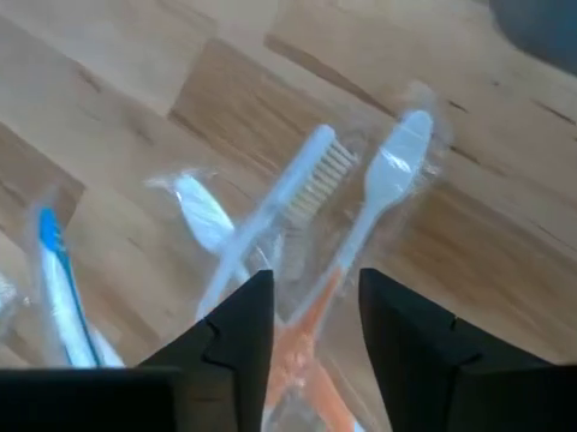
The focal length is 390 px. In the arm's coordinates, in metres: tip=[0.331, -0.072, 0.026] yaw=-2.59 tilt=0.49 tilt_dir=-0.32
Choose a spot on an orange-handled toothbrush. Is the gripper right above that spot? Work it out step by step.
Orange-handled toothbrush: at (381, 197)
Where the gripper would land: (344, 267)
Offset right in the picture ≈ 0.013 m
Offset up in the picture ≈ 0.025 m
Picture right, in the arm's axes = (cos(yaw), sin(yaw)) = (cos(-2.59), sin(-2.59)) = (-0.852, -0.524)
Picture up, in the arm's axes = (-sin(yaw), cos(yaw)) = (0.524, -0.852)
Move = offset right × picture right + offset up × picture up = 0.013 × (-0.852, -0.524) + 0.025 × (0.524, -0.852) = (0.002, -0.028) m
Goal = tip + move = (0.331, -0.072) + (0.002, -0.028) = (0.333, -0.100) m
Distance to move = √(0.002² + (-0.028)²) = 0.028 m
Lined up (within 0.02 m)? 0.028 ≥ 0.02, so no
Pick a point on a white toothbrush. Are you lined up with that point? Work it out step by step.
White toothbrush: at (278, 197)
Where the gripper would land: (344, 267)
Offset right in the picture ≈ -0.024 m
Offset up in the picture ≈ 0.025 m
Picture right, in the arm's axes = (cos(yaw), sin(yaw)) = (cos(-2.59), sin(-2.59)) = (-0.852, -0.524)
Picture up, in the arm's axes = (-sin(yaw), cos(yaw)) = (0.524, -0.852)
Move = offset right × picture right + offset up × picture up = -0.024 × (-0.852, -0.524) + 0.025 × (0.524, -0.852) = (0.034, -0.009) m
Goal = tip + move = (0.331, -0.072) + (0.034, -0.009) = (0.365, -0.081) m
Distance to move = √(0.034² + (-0.009)²) = 0.035 m
Lined up (within 0.02 m)? 0.035 ≥ 0.02, so no
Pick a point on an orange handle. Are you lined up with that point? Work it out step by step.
Orange handle: at (299, 352)
Where the gripper would land: (344, 267)
Offset right in the picture ≈ -0.016 m
Offset up in the picture ≈ -0.034 m
Picture right, in the arm's axes = (cos(yaw), sin(yaw)) = (cos(-2.59), sin(-2.59)) = (-0.852, -0.524)
Picture up, in the arm's axes = (-sin(yaw), cos(yaw)) = (0.524, -0.852)
Move = offset right × picture right + offset up × picture up = -0.016 × (-0.852, -0.524) + (-0.034) × (0.524, -0.852) = (-0.004, 0.037) m
Goal = tip + move = (0.331, -0.072) + (-0.004, 0.037) = (0.327, -0.035) m
Distance to move = √((-0.004)² + 0.037²) = 0.037 m
Lined up (within 0.02 m)? 0.037 ≥ 0.02, so no
